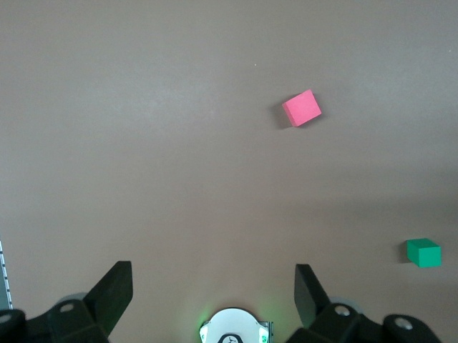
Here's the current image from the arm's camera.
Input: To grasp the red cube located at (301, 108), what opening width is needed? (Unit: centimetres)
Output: About 6.7 cm.
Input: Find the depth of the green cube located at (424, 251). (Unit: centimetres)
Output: 64.5 cm, roughly.
